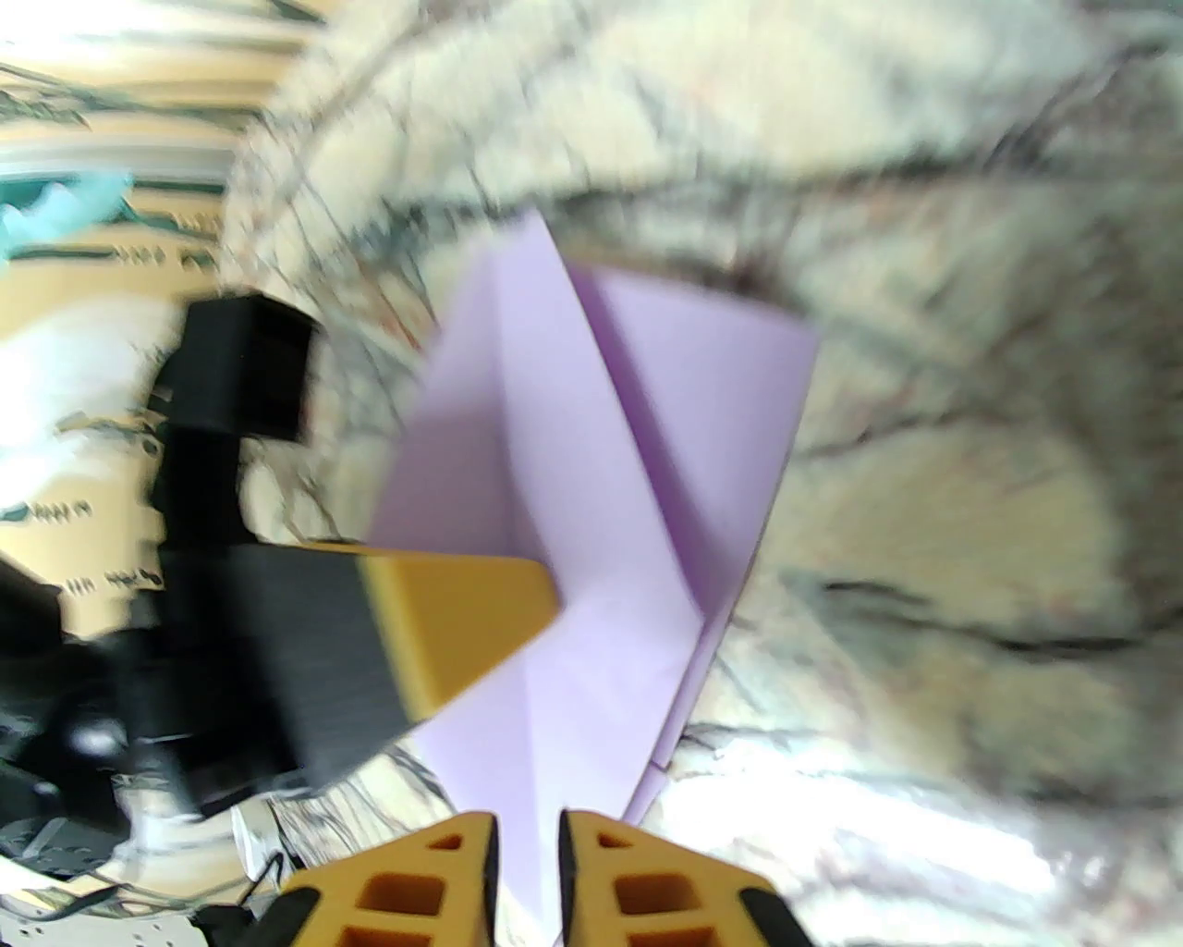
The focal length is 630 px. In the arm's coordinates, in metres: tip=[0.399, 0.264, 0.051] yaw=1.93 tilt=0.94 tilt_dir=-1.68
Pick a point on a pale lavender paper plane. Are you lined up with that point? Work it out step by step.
Pale lavender paper plane: at (602, 425)
Going straight down, the gripper lands at: (733, 692)
Gap right in the image ≈ -0.040 m
Gap up in the image ≈ 0.055 m
Image right, in the arm's axes = (cos(yaw), sin(yaw)) = (cos(1.93), sin(1.93)) = (-0.352, 0.936)
Image up, in the arm's axes = (-sin(yaw), cos(yaw)) = (-0.936, -0.352)
Move = gap right * image right + gap up * image up = -0.040 * (-0.352, 0.936) + 0.055 * (-0.936, -0.352) = (-0.037, -0.057) m
Target = tip + move = (0.399, 0.264) + (-0.037, -0.057) = (0.362, 0.207) m
Length of the move = sqrt((-0.037)^2 + (-0.057)^2) = 0.068 m
Lined up (within 0.02 m)? 0.068 >= 0.02, so no
